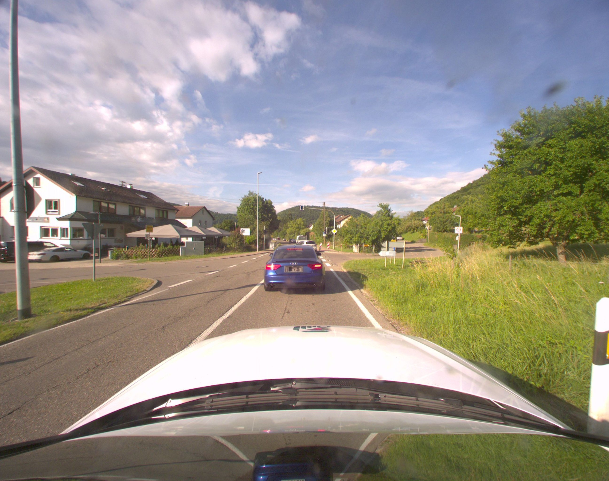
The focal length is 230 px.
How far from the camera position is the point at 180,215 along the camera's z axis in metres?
50.6

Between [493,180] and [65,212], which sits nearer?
[493,180]

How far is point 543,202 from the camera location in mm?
10239

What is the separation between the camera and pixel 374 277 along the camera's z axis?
8.96 m

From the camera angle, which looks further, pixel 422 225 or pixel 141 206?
pixel 422 225

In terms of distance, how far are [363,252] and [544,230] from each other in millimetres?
18111

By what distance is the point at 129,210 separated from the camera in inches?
1356

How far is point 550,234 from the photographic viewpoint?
11154 mm

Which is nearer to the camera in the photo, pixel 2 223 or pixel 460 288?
pixel 460 288

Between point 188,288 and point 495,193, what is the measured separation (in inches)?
552

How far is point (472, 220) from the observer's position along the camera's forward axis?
12912 millimetres

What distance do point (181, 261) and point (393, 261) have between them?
18.0 metres

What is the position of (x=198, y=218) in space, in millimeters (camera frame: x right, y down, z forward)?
(-25394, -4779, 52606)

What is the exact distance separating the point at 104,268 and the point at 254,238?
980 inches

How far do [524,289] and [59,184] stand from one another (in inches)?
1563

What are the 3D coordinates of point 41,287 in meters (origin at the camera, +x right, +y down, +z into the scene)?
(-10.78, 1.94, 9.20)

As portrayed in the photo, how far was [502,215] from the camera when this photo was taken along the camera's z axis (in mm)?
12316

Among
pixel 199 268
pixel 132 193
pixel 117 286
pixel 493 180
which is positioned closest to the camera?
pixel 117 286

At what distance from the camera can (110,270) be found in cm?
1483

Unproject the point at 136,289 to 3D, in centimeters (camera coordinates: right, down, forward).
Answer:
(-563, 163, 746)

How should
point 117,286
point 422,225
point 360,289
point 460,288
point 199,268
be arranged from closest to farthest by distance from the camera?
1. point 460,288
2. point 360,289
3. point 117,286
4. point 199,268
5. point 422,225

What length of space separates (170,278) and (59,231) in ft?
90.8

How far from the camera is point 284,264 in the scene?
6174 millimetres
